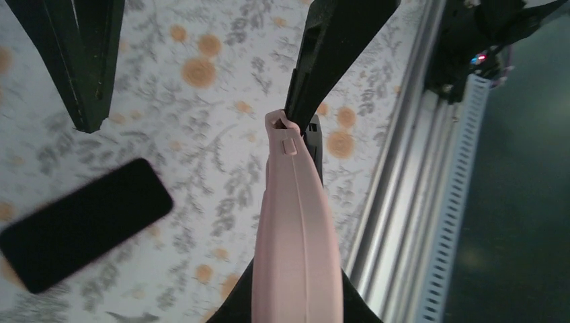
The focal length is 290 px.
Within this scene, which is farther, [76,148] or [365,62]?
[365,62]

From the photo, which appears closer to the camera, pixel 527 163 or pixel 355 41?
pixel 355 41

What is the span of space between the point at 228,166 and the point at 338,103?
175 millimetres

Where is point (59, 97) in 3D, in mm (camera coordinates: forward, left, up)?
(306, 241, 67)

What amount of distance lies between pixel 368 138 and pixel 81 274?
371 millimetres

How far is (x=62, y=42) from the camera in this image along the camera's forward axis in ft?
0.314

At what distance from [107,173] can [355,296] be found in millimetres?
316

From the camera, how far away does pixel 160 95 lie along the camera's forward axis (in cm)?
33.7

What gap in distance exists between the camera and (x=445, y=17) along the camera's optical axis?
490 mm

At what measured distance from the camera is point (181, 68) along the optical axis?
350 millimetres

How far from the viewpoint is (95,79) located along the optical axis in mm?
120

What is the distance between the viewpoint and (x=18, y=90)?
0.297m

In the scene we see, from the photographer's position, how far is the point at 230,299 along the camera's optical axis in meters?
0.061

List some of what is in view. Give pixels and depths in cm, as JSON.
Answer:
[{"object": "phone case", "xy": [292, 223], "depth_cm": 6.0}]

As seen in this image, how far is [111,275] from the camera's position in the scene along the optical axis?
0.956ft

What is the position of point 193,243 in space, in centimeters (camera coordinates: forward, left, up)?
(31.9, 10.1, -9.1)

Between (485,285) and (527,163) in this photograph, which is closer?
(485,285)

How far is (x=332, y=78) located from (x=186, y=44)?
1.017 feet
